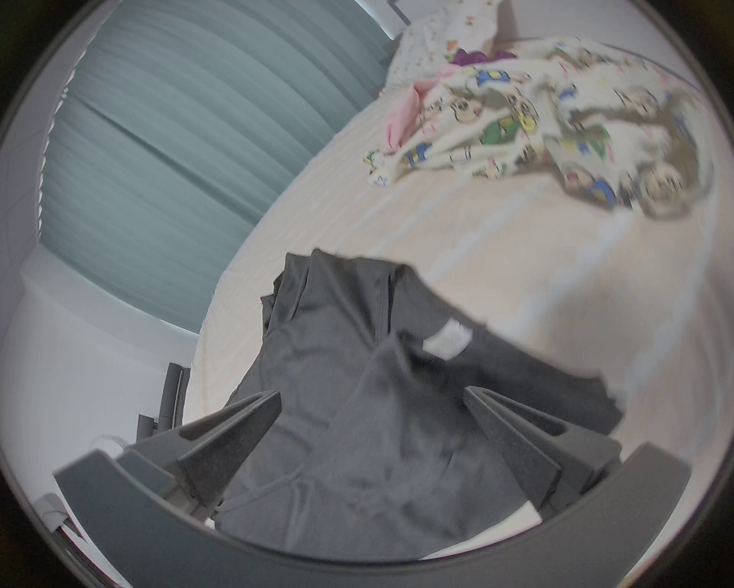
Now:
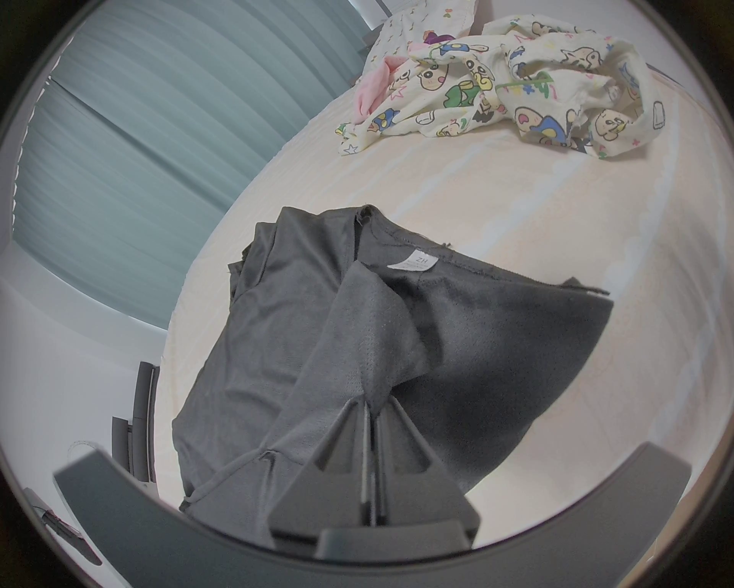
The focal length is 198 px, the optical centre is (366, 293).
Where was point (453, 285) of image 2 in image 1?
[484, 368]
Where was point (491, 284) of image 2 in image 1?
[520, 371]
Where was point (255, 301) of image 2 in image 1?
[289, 339]
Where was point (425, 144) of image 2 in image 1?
[461, 186]
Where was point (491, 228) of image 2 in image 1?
[527, 305]
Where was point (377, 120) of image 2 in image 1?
[408, 154]
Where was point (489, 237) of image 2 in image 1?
[524, 316]
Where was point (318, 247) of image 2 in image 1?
[352, 299]
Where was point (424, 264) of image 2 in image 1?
[458, 344]
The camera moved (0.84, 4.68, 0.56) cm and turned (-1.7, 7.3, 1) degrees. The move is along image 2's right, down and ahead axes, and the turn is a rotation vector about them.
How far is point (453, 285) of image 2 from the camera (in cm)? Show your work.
Same point in image 1: (484, 368)
Lens distortion: too large to triangulate
Estimated depth ≈ 11.4 cm
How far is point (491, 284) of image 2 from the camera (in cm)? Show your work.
Same point in image 1: (520, 371)
Lens distortion: too large to triangulate
Estimated depth ≈ 10.1 cm
